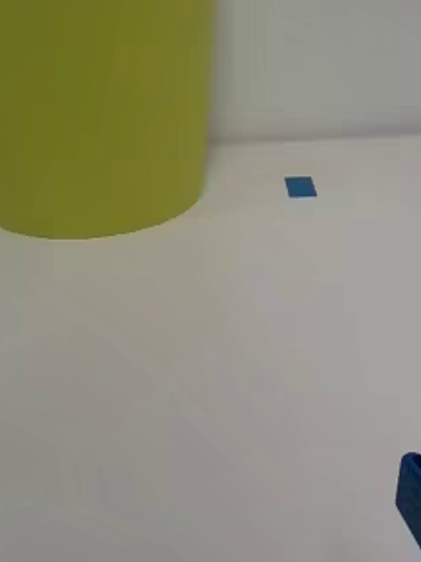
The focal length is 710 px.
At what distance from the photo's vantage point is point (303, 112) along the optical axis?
58.6cm

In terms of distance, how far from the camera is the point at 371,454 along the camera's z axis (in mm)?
271

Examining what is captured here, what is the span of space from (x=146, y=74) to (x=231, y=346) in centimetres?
16.9

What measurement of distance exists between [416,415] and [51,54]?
0.844ft

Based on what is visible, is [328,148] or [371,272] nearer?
[371,272]

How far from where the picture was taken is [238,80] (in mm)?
569

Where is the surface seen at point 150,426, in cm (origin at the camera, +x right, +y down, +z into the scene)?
(-2.5, 5.9, 28.5)

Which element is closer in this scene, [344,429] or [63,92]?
[344,429]

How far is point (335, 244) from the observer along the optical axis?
424mm

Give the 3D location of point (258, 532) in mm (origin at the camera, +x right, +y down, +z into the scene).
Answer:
(16, 84, 239)

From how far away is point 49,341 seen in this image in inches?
13.36

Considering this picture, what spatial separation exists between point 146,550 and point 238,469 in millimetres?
49

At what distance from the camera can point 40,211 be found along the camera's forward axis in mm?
429

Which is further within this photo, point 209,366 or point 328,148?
point 328,148

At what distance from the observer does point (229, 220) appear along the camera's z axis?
45.9 centimetres

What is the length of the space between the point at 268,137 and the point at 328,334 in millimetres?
292

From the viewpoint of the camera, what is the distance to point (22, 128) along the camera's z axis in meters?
0.400
